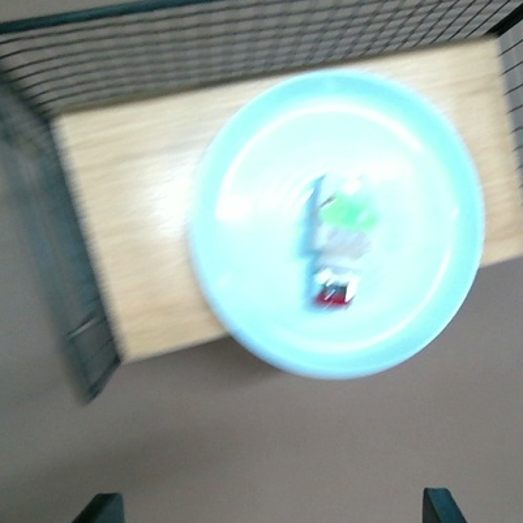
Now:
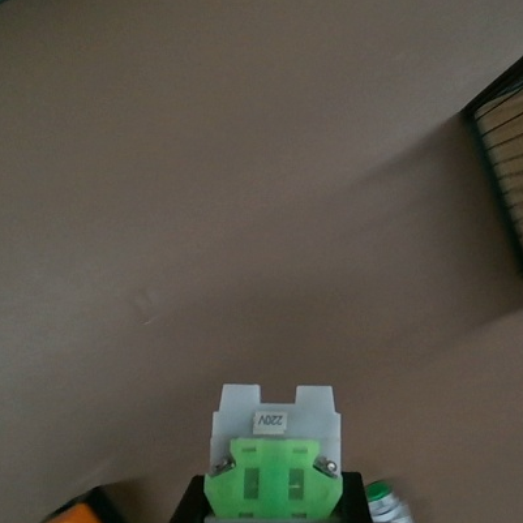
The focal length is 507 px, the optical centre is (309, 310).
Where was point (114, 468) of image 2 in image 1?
out of view
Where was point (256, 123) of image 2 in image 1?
out of view
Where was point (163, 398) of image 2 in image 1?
out of view
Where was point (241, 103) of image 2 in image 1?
out of view
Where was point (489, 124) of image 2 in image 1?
hidden
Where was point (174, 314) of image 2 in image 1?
out of view
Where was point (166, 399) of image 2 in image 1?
out of view
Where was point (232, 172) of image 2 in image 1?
out of view
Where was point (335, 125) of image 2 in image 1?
out of view
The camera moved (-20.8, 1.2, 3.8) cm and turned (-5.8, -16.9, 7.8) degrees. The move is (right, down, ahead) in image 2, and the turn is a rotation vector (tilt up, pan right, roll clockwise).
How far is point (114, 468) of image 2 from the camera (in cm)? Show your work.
Match in image 1: out of view, so can't triangulate
Estimated depth ≈ 50.5 cm
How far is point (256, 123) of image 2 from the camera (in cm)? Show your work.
Match in image 1: out of view, so can't triangulate
Estimated depth ≈ 43.7 cm
